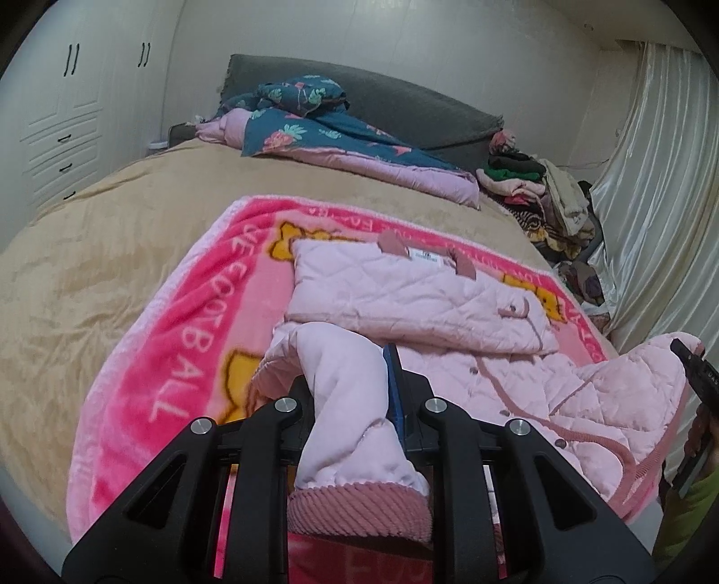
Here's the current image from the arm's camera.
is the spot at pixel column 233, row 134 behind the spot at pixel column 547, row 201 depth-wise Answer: No
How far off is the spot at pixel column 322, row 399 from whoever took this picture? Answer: 8.1 cm
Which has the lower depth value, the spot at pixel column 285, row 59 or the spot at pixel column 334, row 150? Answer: The spot at pixel column 334, row 150
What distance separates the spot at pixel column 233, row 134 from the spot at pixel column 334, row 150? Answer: 56.3 cm
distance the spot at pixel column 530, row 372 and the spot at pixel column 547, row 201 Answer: 166.1 cm
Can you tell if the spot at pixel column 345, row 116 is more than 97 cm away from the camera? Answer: Yes
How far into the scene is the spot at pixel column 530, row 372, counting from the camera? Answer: 38.9 cm
